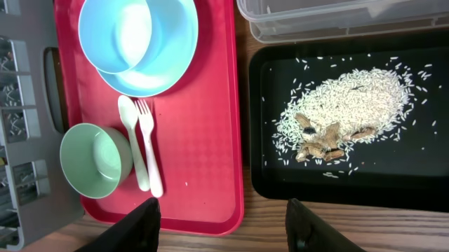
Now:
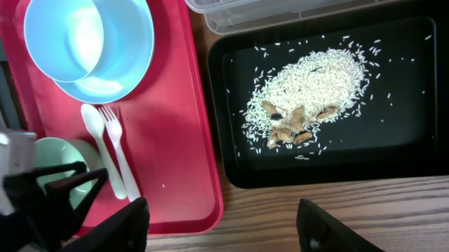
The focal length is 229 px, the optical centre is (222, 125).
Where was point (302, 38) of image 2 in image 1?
[347, 54]
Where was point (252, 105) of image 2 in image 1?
[286, 116]
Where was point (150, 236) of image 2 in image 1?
[167, 231]
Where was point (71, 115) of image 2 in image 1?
[108, 105]
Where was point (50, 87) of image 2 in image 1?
[93, 75]
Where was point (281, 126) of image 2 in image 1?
[313, 140]
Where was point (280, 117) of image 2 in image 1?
[314, 131]
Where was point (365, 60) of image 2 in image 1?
[411, 84]
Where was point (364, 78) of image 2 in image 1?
[408, 102]
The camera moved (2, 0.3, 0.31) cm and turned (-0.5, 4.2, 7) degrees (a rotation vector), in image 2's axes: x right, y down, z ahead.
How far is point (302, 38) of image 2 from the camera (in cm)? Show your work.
Match in image 1: (347, 54)
Lens distortion: small
Without the rotation = (347, 54) rotated by (0.5, -4.2, -7) degrees = (317, 41)
Disparity in x = 317 - 302 = 15 px
Pixels from centre = 317 - 222 = 95 px
Depth = (focal length * move right - pixels from centre * move ahead) / disparity = (229 * 2 - 95 * 0.31) / 15 = (458 - 29.45) / 15 = 428.55 / 15 = 28.6 cm
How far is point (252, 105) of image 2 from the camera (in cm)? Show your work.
Match in image 1: (286, 116)
Lens distortion: small
Without the rotation = (286, 116) rotated by (0.5, -4.2, -7) degrees = (267, 108)
Disparity in x = 267 - 252 = 15 px
Pixels from centre = 267 - 222 = 45 px
Depth = (focal length * move right - pixels from centre * move ahead) / disparity = (229 * 2 - 45 * 0.31) / 15 = (458 - 13.95) / 15 = 444.05 / 15 = 29.6 cm
